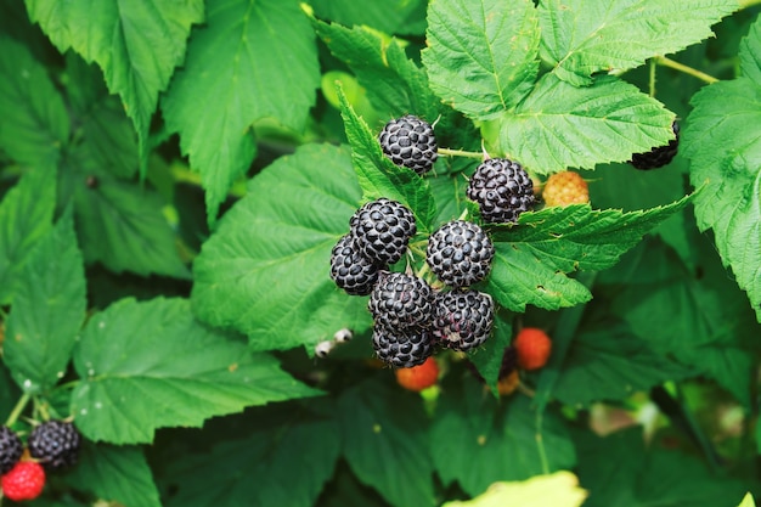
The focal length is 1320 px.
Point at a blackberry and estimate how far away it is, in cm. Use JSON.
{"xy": [501, 190], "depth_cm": 28.7}
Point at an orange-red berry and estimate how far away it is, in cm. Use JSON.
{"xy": [565, 190], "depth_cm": 30.5}
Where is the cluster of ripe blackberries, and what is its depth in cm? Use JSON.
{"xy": [411, 293], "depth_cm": 28.3}
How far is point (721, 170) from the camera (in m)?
0.302
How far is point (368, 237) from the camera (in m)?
0.286
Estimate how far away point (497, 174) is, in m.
0.288
